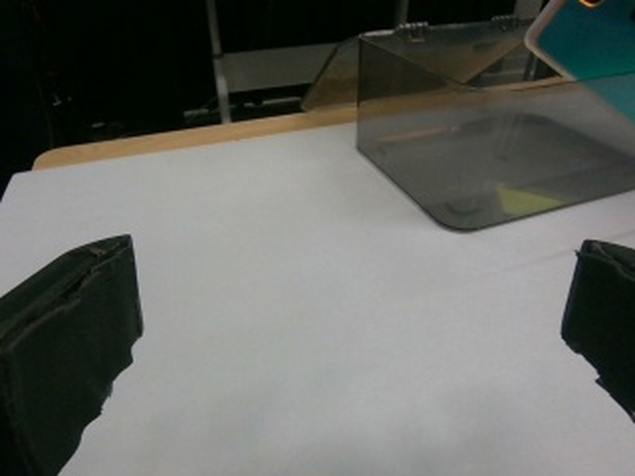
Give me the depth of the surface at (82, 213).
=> 322 millimetres
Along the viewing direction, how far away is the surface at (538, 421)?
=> 188 millimetres
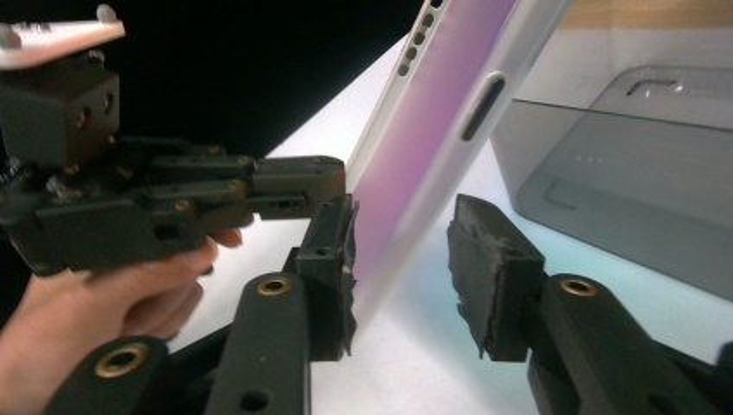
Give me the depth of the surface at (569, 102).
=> 263 millimetres
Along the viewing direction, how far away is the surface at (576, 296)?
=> 65 millimetres
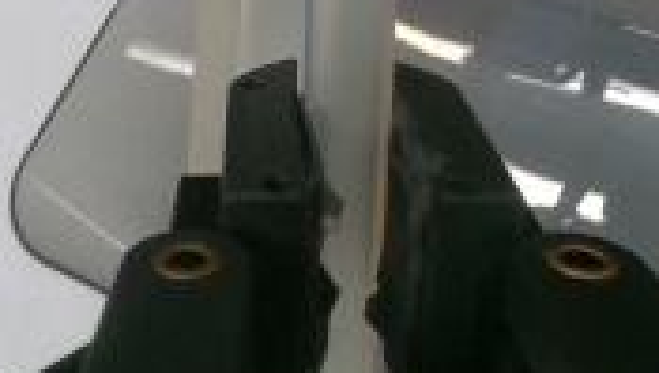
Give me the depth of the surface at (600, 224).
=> 282 millimetres
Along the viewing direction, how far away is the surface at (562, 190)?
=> 288 millimetres
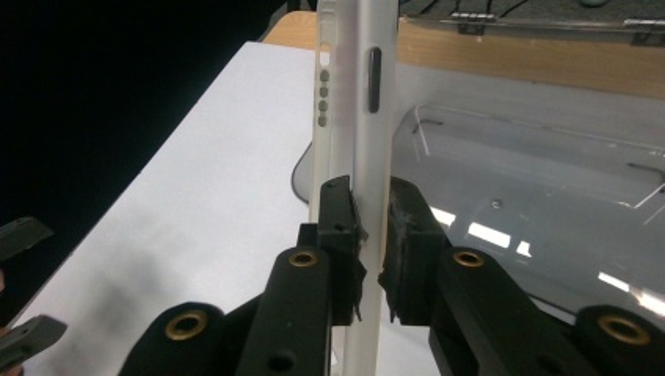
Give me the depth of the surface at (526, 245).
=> 249 millimetres
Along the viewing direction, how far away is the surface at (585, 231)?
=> 240 millimetres
